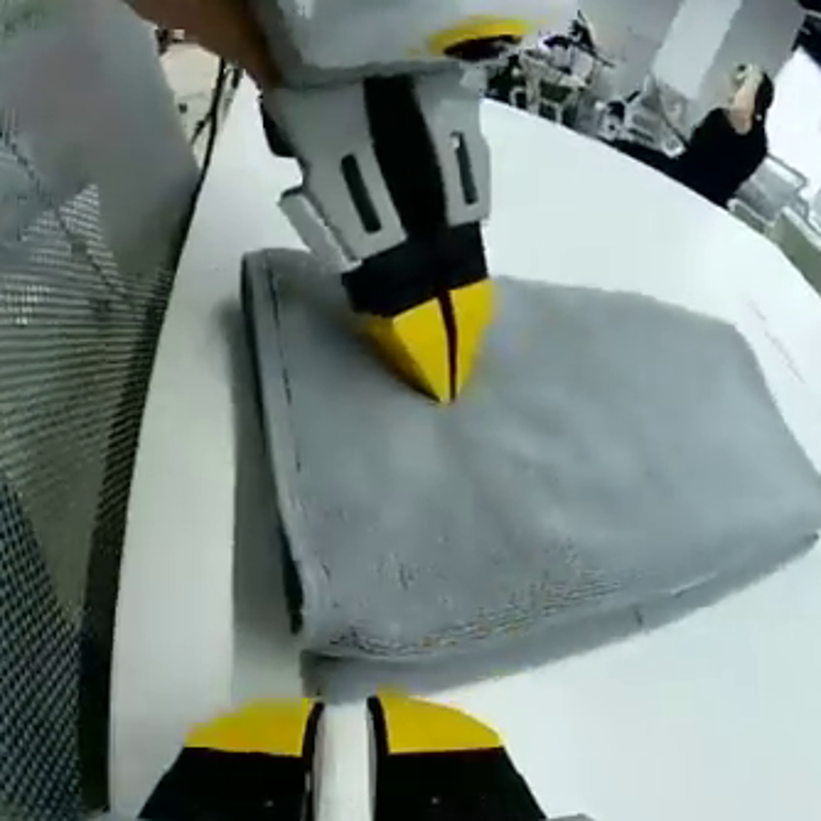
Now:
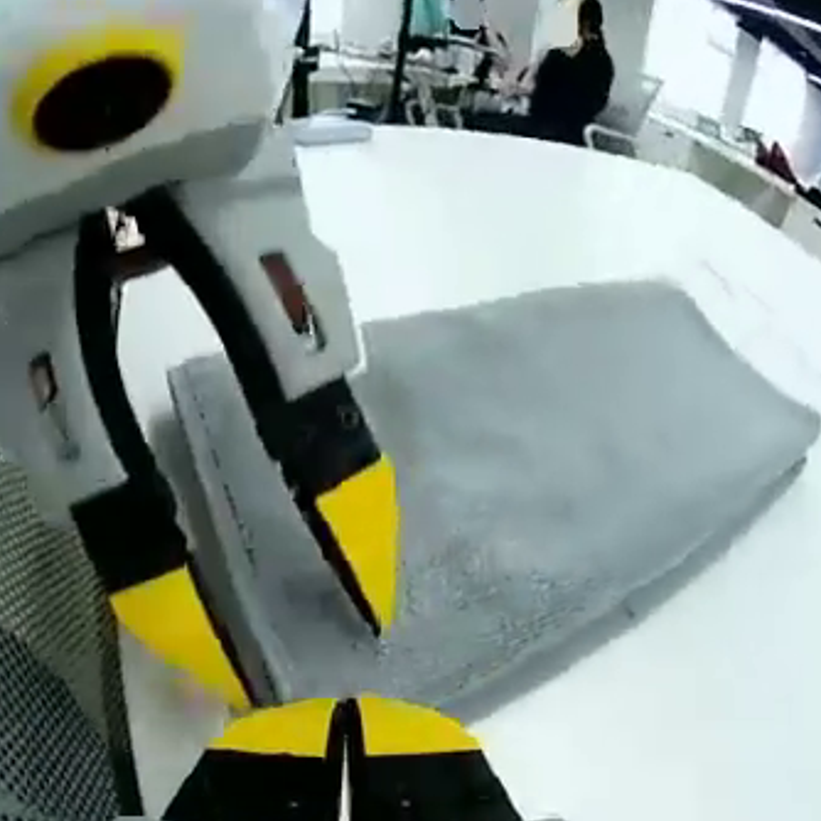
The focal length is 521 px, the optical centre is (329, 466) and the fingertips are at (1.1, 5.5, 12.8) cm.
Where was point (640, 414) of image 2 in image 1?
[684, 435]
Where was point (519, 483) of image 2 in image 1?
[567, 462]
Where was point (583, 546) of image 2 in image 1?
[614, 541]
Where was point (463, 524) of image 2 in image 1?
[510, 482]
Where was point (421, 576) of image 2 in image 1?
[463, 516]
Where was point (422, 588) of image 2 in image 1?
[462, 528]
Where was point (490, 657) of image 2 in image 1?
[514, 615]
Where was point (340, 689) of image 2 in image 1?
[362, 614]
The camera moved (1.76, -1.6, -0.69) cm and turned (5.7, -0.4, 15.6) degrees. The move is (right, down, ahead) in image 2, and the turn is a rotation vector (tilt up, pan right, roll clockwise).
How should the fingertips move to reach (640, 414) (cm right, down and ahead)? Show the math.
Match in image 1: (684, 435)
Lens distortion: too large to triangulate
Estimated depth ~ 23.3 cm
Right of the camera ~ 16.0 cm
Down from the camera ~ -2.7 cm
From the fingertips = (right, down, depth) - fingertips = (16.0, -2.7, 23.3) - (1.1, 5.5, 12.8) = (14.9, -8.2, 10.5) cm
Is that point where the fingertips would close? no
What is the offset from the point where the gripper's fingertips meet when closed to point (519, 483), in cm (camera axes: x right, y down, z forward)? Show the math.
Match in image 1: (567, 462)
Lens distortion: too large to triangulate
Estimated depth ~ 20.0 cm
Right of the camera ~ 7.7 cm
Down from the camera ~ 0.7 cm
From the fingertips = (right, down, depth) - fingertips = (7.7, 0.7, 20.0) - (1.1, 5.5, 12.8) = (6.6, -4.8, 7.2) cm
Is that point where the fingertips would close? no
